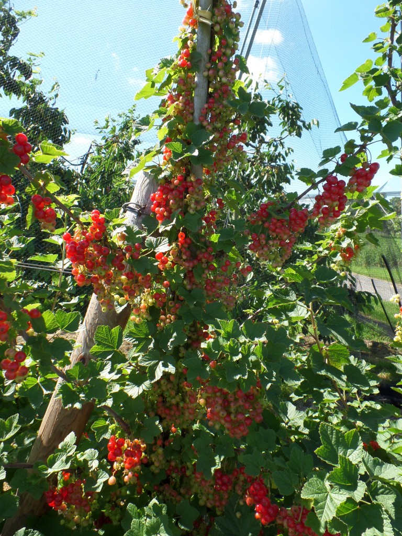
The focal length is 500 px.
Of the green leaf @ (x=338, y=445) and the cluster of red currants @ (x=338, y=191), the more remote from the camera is the cluster of red currants.
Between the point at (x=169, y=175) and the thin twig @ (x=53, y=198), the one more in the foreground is the thin twig @ (x=53, y=198).
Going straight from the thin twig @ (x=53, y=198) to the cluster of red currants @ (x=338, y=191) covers 43.6 cm.
